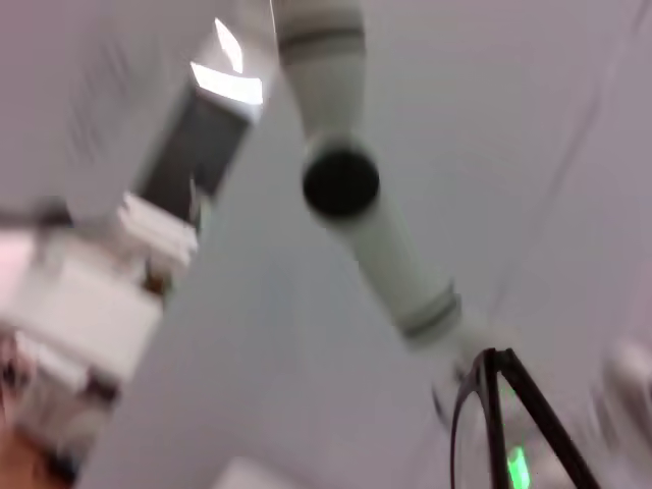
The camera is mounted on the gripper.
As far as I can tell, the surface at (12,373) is 58.8 inches from the camera.
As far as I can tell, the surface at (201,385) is 29.6 inches from the camera.
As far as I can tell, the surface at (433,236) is 29.3 inches from the camera.
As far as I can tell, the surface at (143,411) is 29.7 inches from the camera.
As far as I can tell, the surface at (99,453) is 29.7 inches from the camera.
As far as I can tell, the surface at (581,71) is 28.7 inches from the camera.
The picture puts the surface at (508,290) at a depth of 29.3 inches.
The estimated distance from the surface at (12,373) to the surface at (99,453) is 34.8 inches.
